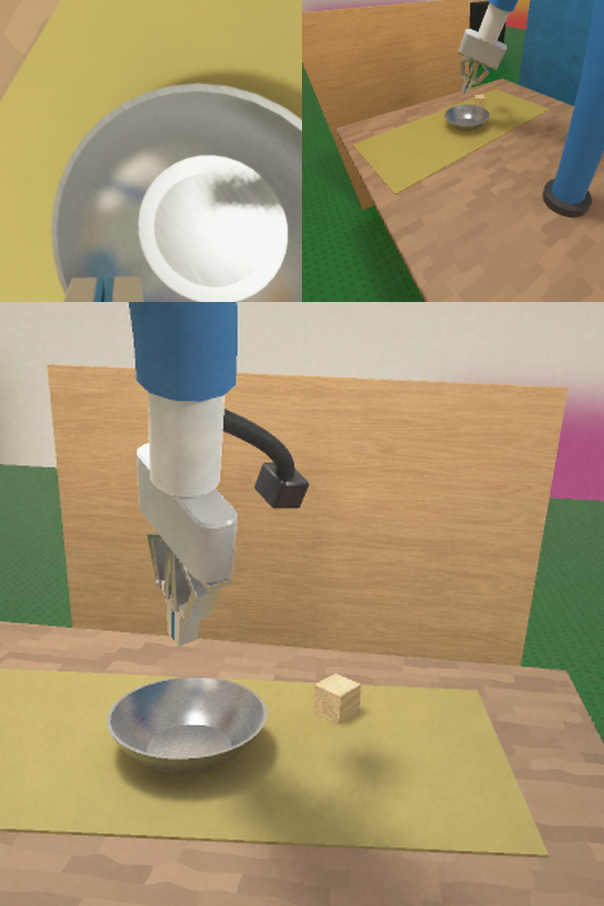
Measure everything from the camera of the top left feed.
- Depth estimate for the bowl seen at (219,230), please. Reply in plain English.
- Close to 23.3 cm.
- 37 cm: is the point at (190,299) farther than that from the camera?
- nope
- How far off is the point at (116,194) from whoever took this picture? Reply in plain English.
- The camera is 24.0 cm from the point at (116,194).
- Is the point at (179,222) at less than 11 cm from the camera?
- nope
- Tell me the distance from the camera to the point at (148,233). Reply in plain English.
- About 24.5 cm.
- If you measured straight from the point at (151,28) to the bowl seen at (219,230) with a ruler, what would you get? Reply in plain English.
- They're about 10.7 cm apart.
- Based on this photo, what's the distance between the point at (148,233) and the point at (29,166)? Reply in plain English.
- roughly 8.2 cm
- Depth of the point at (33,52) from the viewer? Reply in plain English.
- The depth is 26.7 cm.
